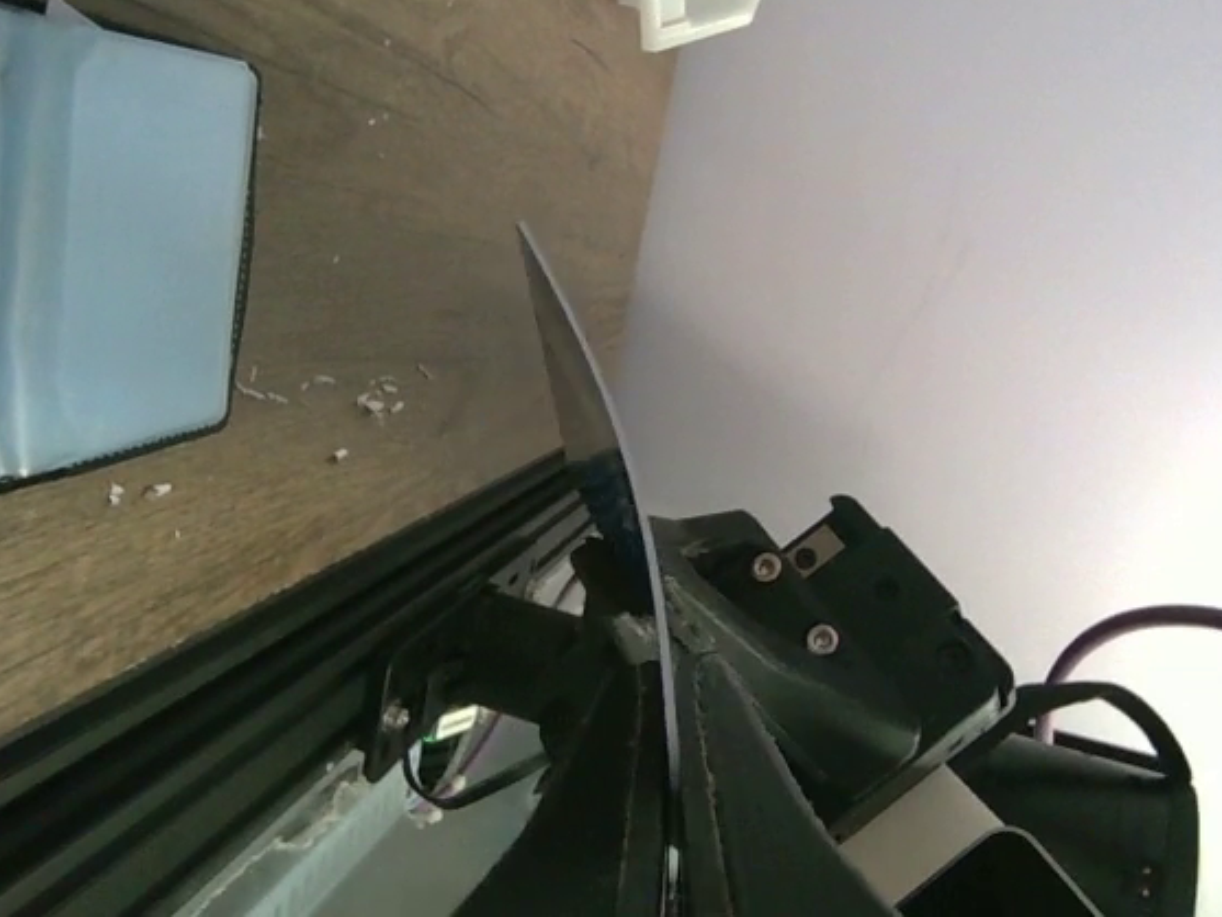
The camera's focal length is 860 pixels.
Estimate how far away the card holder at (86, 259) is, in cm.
19.4
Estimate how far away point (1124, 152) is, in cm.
66.9
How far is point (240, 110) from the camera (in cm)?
21.8
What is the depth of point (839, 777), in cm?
16.6
